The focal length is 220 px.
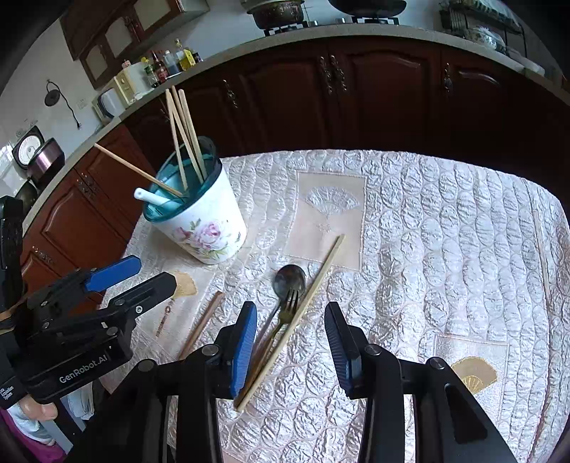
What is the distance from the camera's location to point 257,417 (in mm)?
173

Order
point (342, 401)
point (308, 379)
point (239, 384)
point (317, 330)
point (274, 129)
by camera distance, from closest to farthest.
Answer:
point (239, 384) < point (342, 401) < point (308, 379) < point (317, 330) < point (274, 129)

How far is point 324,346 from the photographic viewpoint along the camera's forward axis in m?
0.204

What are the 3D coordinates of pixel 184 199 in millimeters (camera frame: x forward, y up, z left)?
(285, 77, 149)

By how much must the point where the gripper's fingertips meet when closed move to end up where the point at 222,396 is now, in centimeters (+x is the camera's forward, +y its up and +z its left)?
(-7.0, -1.1, 2.2)

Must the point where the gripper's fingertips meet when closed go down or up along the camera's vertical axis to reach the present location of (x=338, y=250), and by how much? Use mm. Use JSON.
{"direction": "up", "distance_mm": 40}

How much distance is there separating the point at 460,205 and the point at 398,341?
0.196 meters

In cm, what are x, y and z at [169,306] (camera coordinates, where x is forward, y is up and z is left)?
(27.8, -7.6, 17.0)

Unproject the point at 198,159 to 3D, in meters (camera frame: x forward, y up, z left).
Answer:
(0.254, 0.124, 0.118)

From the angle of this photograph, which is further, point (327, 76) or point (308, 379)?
point (327, 76)

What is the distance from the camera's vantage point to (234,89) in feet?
2.270

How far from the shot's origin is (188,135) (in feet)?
0.794

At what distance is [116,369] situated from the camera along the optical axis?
229 mm

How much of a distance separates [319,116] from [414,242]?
72.1 cm

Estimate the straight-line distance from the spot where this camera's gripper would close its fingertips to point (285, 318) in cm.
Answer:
10.9

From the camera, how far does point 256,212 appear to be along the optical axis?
0.336m

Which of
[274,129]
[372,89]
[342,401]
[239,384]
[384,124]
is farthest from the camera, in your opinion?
[274,129]

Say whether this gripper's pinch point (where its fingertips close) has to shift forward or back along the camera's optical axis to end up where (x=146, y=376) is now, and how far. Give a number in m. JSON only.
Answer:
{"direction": "back", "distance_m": 0.074}

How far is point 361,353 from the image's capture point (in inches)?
3.01

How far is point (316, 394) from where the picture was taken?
0.178 meters

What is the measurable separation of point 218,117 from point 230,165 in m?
0.685

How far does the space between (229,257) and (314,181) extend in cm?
16.3

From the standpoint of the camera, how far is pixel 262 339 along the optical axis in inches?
8.87

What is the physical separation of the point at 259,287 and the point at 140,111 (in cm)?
123.0

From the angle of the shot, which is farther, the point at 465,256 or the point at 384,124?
the point at 384,124

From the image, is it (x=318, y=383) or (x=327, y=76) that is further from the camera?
(x=327, y=76)

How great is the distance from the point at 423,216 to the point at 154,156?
1414 millimetres
